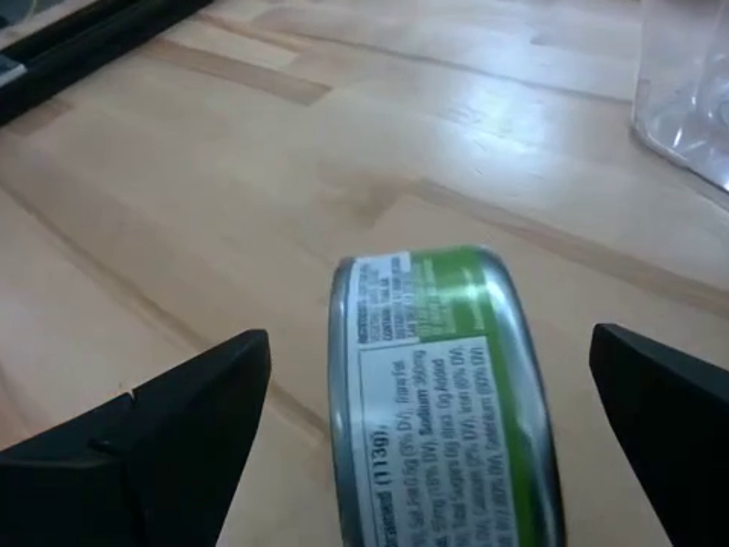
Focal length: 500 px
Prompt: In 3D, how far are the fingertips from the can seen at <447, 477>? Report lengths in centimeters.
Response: 3.4 cm

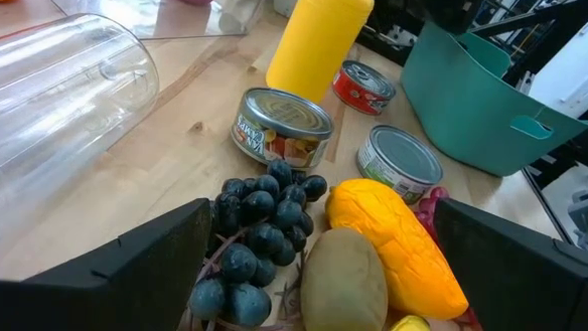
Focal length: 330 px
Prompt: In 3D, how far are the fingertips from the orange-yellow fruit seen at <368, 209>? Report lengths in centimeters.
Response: 12.3 cm

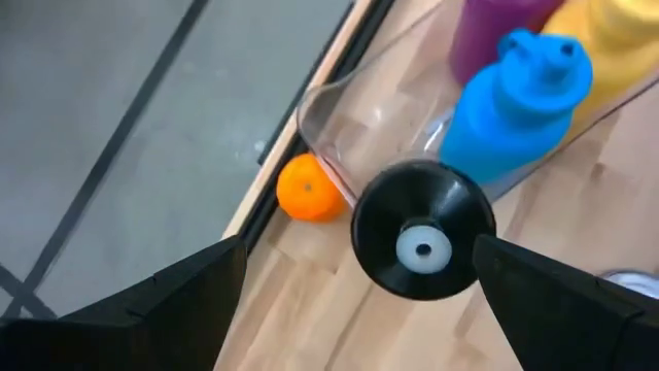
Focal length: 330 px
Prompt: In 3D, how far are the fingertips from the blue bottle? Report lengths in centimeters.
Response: 13.5 cm

